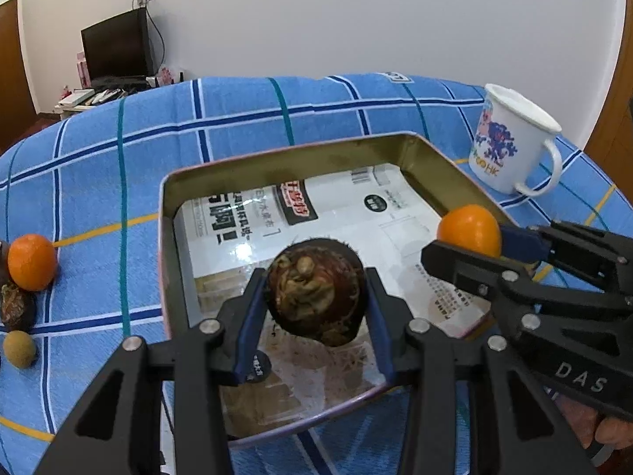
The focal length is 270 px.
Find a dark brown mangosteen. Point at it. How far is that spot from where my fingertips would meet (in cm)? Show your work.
Where the fingertips would meet: at (314, 277), depth ≈ 13.1 cm
Dark brown mangosteen: at (316, 296), depth ≈ 9.4 cm
Forward = object depth - fingertip depth = 9.4 - 13.1 = -3.7 cm
Right of the fingertips ≈ 0.1 cm
Down from the fingertips ≈ -0.3 cm
Straight-line distance = sqrt(forward^2 + right^2 + down^2) = sqrt((-3.7)^2 + 0.1^2 + (-0.3)^2) = 3.7 cm
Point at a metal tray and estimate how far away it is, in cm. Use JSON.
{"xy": [278, 157], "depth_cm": 18.4}
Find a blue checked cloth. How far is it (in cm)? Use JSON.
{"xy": [243, 118], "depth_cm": 22.7}
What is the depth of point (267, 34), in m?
1.07
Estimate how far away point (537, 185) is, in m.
0.26
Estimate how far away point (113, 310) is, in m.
0.12
